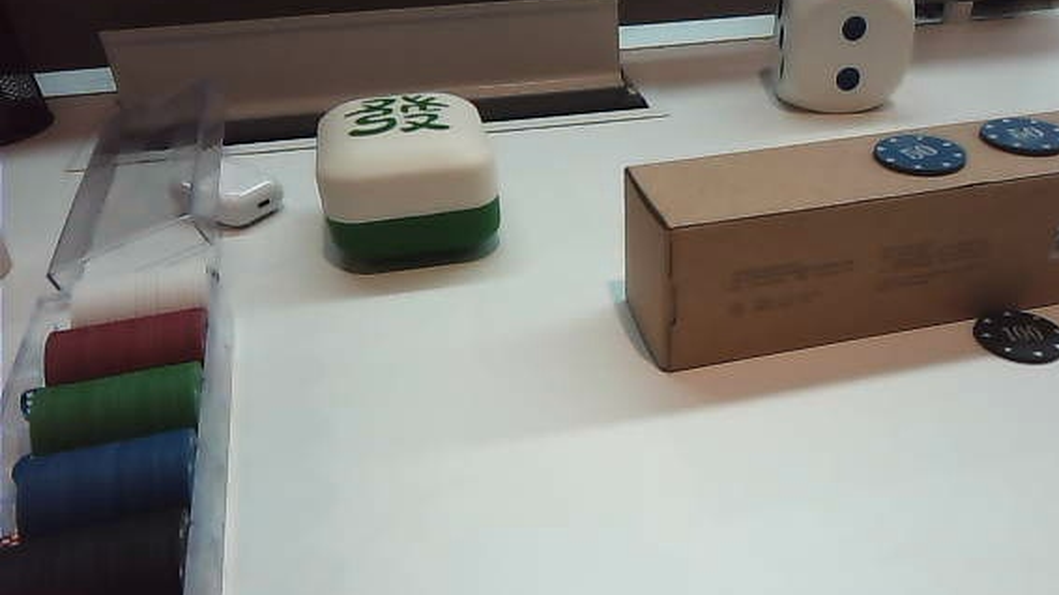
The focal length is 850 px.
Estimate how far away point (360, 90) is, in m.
0.642
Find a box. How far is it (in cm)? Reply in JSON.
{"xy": [799, 246], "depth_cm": 34.6}
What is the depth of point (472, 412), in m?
0.347
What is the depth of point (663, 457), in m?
0.325
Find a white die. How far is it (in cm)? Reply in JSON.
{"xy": [846, 25], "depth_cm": 55.8}
